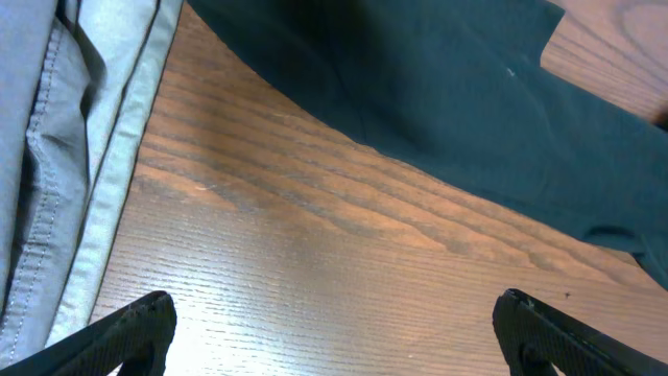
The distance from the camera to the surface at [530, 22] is 11 in.
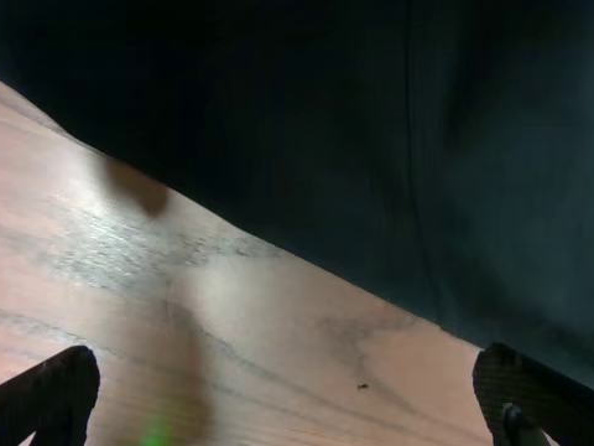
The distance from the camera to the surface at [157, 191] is 5 in.
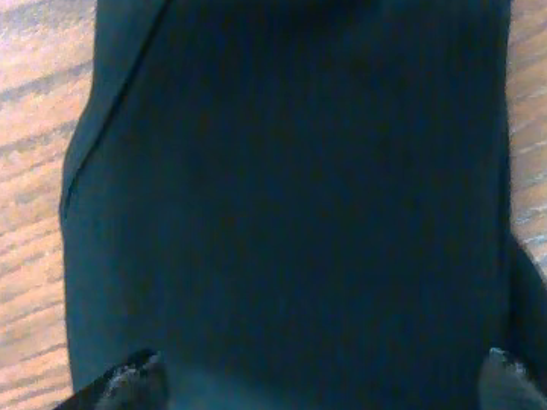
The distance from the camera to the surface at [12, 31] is 6 in.
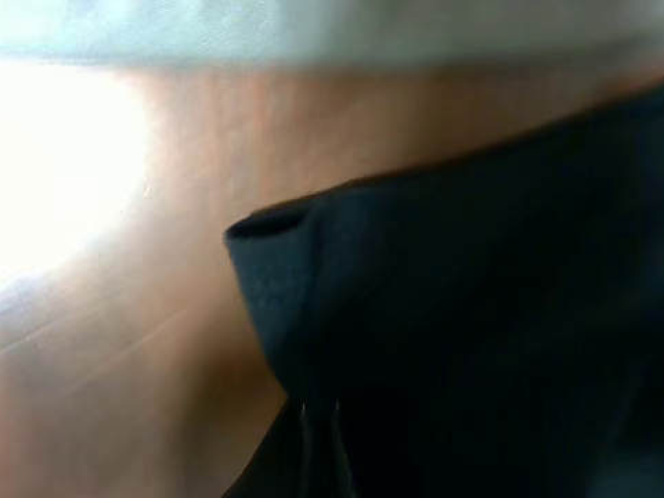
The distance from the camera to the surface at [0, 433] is 3 in.
